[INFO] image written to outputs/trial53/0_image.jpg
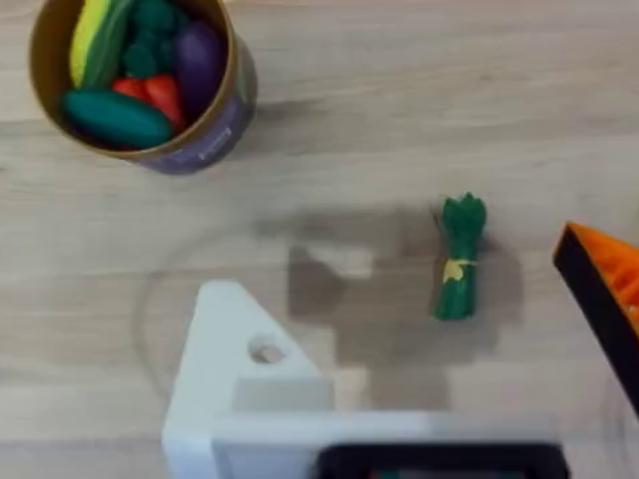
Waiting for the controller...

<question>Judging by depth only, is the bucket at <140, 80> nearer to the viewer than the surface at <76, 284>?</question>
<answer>yes</answer>
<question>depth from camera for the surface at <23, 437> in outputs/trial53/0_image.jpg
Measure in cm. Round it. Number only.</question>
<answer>40</answer>
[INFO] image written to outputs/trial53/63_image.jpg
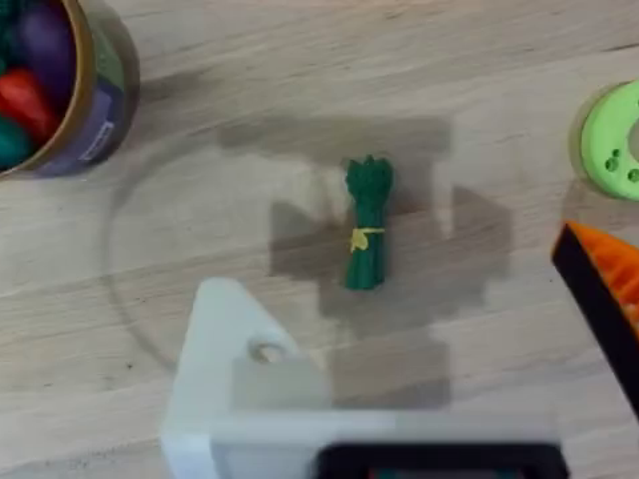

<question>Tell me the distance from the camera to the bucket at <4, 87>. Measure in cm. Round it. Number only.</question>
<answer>31</answer>
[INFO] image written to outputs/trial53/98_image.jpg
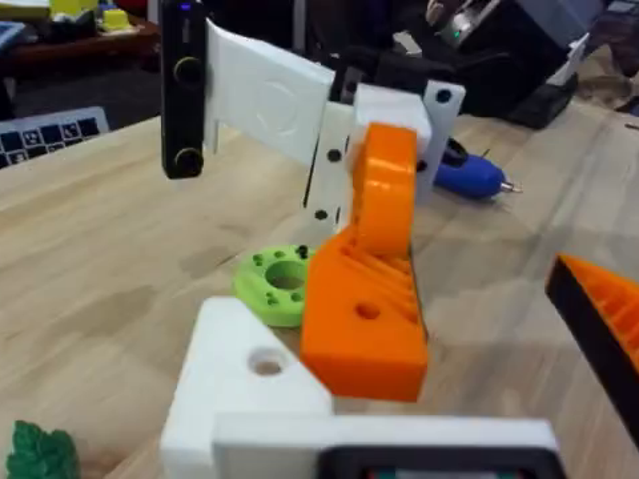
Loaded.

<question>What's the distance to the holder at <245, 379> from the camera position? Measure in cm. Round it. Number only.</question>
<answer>13</answer>
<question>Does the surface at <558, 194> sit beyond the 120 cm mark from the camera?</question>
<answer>no</answer>
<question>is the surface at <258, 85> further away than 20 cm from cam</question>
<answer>yes</answer>
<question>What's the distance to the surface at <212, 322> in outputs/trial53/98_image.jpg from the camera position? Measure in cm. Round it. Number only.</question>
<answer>15</answer>
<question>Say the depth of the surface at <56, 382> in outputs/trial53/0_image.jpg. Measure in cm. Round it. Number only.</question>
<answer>40</answer>
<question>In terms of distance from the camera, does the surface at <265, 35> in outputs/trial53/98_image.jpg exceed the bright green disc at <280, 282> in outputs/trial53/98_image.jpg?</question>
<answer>yes</answer>
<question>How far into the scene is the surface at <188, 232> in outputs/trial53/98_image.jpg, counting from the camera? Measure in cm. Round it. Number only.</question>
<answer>49</answer>
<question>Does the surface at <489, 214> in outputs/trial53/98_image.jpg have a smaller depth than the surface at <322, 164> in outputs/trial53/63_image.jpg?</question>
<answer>no</answer>
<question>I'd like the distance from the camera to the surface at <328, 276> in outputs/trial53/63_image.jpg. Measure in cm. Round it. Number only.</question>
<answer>39</answer>
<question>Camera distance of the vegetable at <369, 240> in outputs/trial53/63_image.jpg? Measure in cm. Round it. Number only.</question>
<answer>36</answer>
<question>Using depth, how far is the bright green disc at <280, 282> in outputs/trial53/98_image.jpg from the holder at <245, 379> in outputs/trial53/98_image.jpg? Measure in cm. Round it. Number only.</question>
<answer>29</answer>
